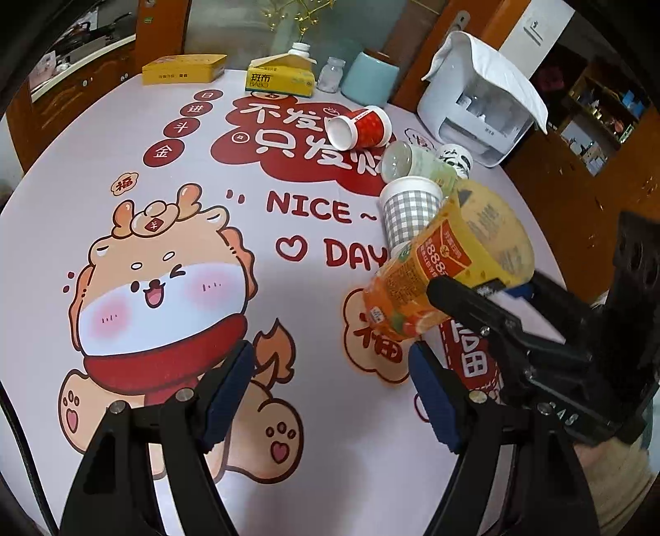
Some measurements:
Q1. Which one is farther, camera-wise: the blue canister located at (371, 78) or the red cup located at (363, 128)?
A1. blue canister

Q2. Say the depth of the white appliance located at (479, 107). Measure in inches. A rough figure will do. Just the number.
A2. 16

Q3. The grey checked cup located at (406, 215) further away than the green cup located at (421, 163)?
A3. Nope

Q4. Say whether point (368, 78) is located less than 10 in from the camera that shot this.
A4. Nope

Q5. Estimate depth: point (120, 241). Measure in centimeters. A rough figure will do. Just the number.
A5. 18

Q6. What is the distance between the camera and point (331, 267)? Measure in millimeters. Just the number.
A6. 235

